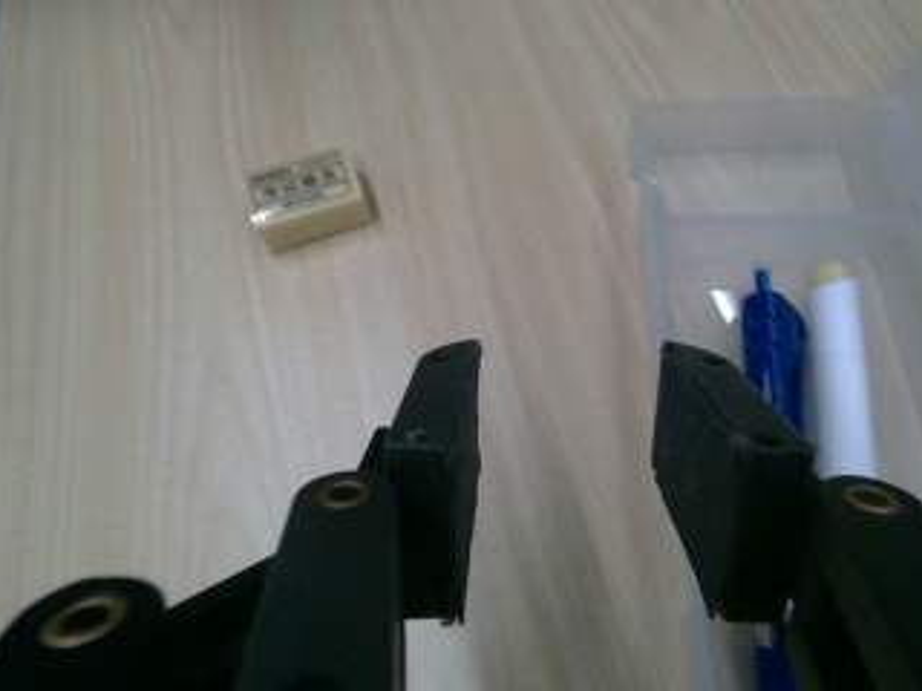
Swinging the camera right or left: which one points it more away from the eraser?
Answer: right
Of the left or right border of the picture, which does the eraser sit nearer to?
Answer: left
